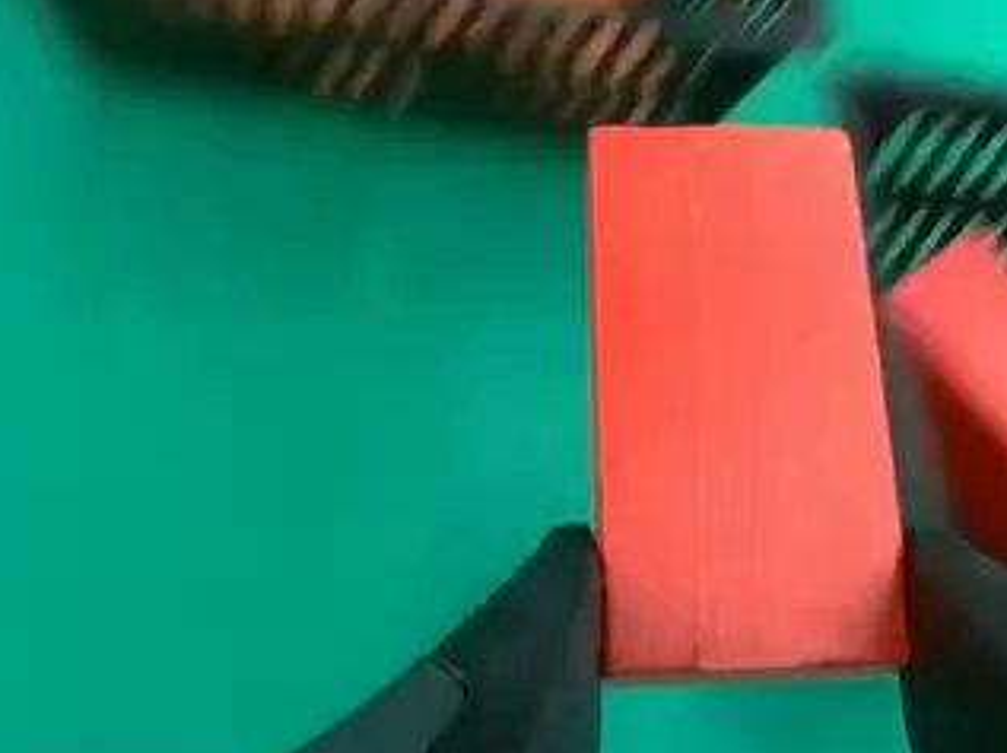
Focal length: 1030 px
1. For a grab at the centre of this view, which way would the grab be too far relative to the red bar, left or right?
Left
2. Suppose the red bar gets nudged to the left in the picture; would it end up more centred?
Yes
